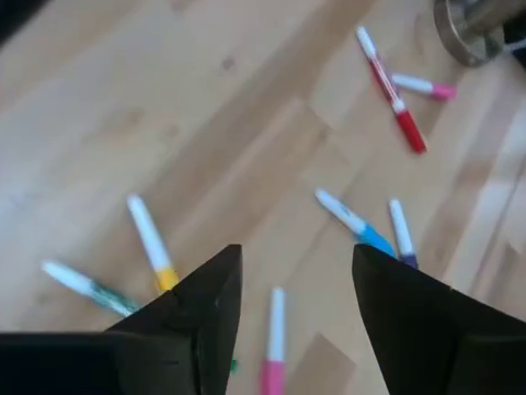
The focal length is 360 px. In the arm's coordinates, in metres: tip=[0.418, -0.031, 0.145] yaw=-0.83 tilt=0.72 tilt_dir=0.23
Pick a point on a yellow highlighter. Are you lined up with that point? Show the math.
Yellow highlighter: at (168, 273)
Going straight down, the gripper lands at: (197, 282)
Error right in the image ≈ -0.021 m
Error up in the image ≈ 0.005 m
Image right, in the arm's axes = (cos(yaw), sin(yaw)) = (cos(-0.83), sin(-0.83)) = (0.675, -0.738)
Image up, in the arm's axes = (-sin(yaw), cos(yaw)) = (0.738, 0.675)
Move = error right × image right + error up × image up = -0.021 × (0.675, -0.738) + 0.005 × (0.738, 0.675) = (-0.010, 0.019) m
Goal = tip + move = (0.418, -0.031) + (-0.010, 0.019) = (0.408, -0.012) m
Length of the move = √((-0.010)² + 0.019²) = 0.021 m
Lined up (within 0.02 m)? 0.021 ≥ 0.02, so no
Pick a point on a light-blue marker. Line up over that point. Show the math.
Light-blue marker: at (330, 204)
Going straight down, the gripper lands at: (197, 282)
Error right in the image ≈ 0.107 m
Error up in the image ≈ 0.064 m
Image right, in the arm's axes = (cos(yaw), sin(yaw)) = (cos(-0.83), sin(-0.83)) = (0.675, -0.738)
Image up, in the arm's axes = (-sin(yaw), cos(yaw)) = (0.738, 0.675)
Move = error right × image right + error up × image up = 0.107 × (0.675, -0.738) + 0.064 × (0.738, 0.675) = (0.119, -0.036) m
Goal = tip + move = (0.418, -0.031) + (0.119, -0.036) = (0.537, -0.067) m
Length of the move = √(0.119² + (-0.036)²) = 0.124 m
Lined up before moving (within 0.02 m)? 0.124 ≥ 0.02, so no
